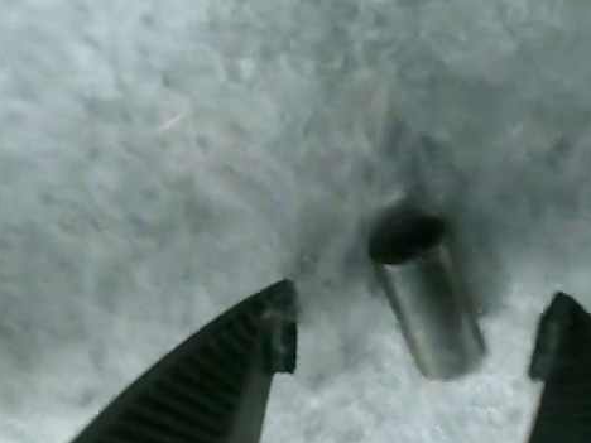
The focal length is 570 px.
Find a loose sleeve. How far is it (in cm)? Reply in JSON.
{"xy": [421, 294], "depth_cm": 13.1}
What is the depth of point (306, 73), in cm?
11.8
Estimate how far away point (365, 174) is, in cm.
12.8
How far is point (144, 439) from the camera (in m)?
0.083
